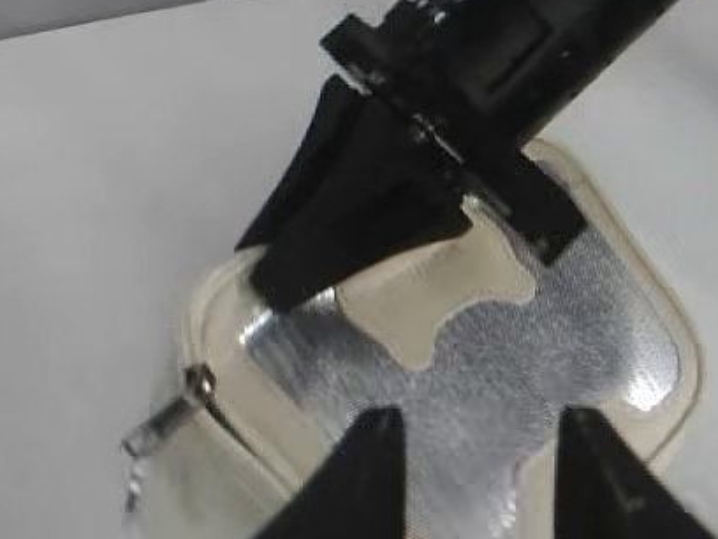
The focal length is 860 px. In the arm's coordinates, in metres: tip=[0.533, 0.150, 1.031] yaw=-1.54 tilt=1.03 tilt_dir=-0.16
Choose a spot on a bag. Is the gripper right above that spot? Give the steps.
Bag: pixel (600, 349)
Spot straight below the gripper: below the image
Error right in the image ≈ 0.101 m
Error up in the image ≈ 0.117 m
Image right, in the arm's axes = (cos(yaw), sin(yaw)) = (cos(-1.54), sin(-1.54)) = (0.031, -1.000)
Image up, in the arm's axes = (-sin(yaw), cos(yaw)) = (1.000, 0.031)
Move = error right * image right + error up * image up = 0.101 * (0.031, -1.000) + 0.117 * (1.000, 0.031) = (0.120, -0.097) m
Goal = tip + move = (0.533, 0.150) + (0.120, -0.097) = (0.653, 0.053) m
Distance to move = sqrt(0.120^2 + (-0.097)^2) = 0.154 m
Lined up (within 0.02 m)? 0.154 >= 0.02, so no
